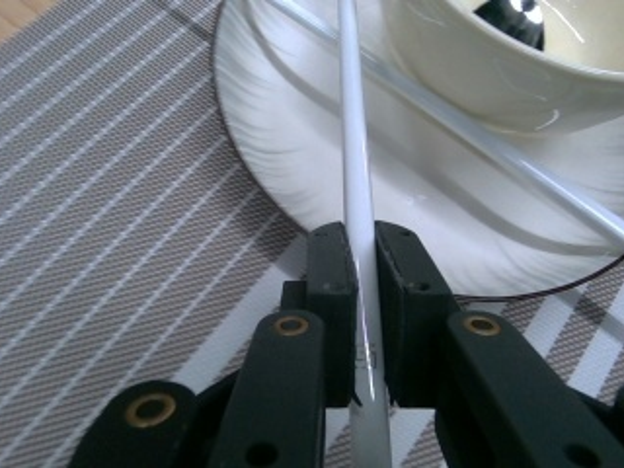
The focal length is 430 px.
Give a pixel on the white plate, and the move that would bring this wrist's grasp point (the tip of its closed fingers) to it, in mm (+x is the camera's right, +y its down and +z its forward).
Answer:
(299, 147), offset (-16, -40, 53)

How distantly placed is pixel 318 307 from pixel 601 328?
141 mm

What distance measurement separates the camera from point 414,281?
7.9cm

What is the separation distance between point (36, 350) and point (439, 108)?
0.163 m

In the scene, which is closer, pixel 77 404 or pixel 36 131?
pixel 77 404

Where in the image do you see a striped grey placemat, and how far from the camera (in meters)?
(55, 223), 0.161 meters

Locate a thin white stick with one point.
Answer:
[353,164]

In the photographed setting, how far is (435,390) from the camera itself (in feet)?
0.253

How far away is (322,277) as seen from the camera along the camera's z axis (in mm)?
83

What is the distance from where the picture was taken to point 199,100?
0.180 m

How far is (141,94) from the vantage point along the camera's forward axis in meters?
0.179

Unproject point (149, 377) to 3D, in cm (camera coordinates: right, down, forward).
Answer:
(-5.6, 5.0, 14.7)

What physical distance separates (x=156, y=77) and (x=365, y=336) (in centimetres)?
15.1

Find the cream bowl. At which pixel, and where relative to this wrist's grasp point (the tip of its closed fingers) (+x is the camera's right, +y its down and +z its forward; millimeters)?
[535, 67], offset (46, -49, -5)

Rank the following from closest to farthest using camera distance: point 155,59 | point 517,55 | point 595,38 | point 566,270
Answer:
1. point 517,55
2. point 566,270
3. point 595,38
4. point 155,59

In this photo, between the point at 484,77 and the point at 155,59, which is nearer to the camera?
the point at 484,77

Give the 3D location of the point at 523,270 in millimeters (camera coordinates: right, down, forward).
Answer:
(74, 13, 147)

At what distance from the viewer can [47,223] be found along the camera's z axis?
0.529ft

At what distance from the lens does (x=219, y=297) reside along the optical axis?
0.514ft

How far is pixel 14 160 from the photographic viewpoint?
16.8 cm

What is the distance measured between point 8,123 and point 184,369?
123 millimetres
